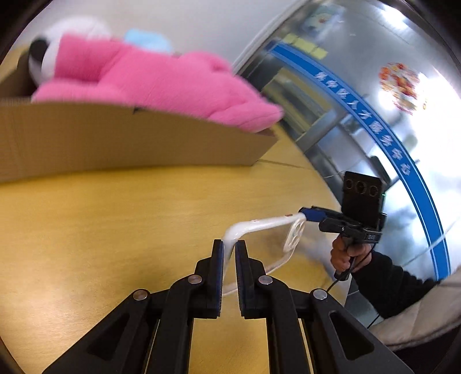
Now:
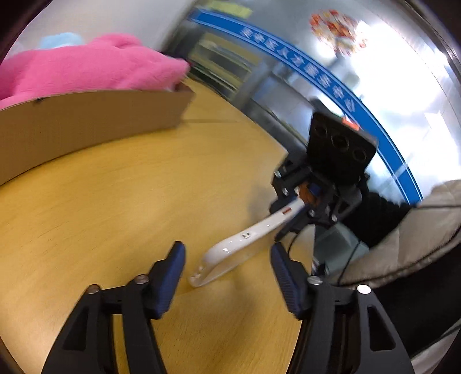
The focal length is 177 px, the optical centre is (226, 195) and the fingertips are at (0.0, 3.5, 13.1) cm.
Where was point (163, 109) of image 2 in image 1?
[247, 148]
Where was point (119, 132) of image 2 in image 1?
[203, 159]
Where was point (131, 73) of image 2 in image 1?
[229, 106]
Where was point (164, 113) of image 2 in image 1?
[247, 152]
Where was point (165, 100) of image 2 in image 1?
[252, 141]
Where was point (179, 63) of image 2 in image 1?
[273, 109]
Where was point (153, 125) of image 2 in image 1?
[234, 159]
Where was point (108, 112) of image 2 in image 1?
[201, 139]
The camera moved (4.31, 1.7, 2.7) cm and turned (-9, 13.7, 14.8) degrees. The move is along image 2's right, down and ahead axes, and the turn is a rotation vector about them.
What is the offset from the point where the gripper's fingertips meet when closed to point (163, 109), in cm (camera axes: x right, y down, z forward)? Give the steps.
Same point in image 1: (247, 148)
Lens distortion: too large to triangulate
Estimated depth ≈ 25.7 cm
Right of the camera ≈ -10.6 cm
Down from the camera ≈ -14.5 cm
From the fingertips = (right, down, depth) - fingertips = (-10.6, -14.5, 25.7) - (0.0, 3.5, 13.1) = (-10.6, -18.0, 12.6) cm
If I closed now, would that point be between the fingertips? no
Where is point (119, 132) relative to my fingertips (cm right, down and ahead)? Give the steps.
Same point in image 1: (203, 159)
Lens distortion: too large to triangulate
Estimated depth ≈ 22.0 cm
Right of the camera ≈ -16.1 cm
Down from the camera ≈ -9.6 cm
From the fingertips = (right, down, depth) - fingertips = (-16.1, -9.6, 22.0) - (0.0, 3.5, 13.1) = (-16.1, -13.1, 8.9) cm
If I closed now, would that point be between the fingertips? no
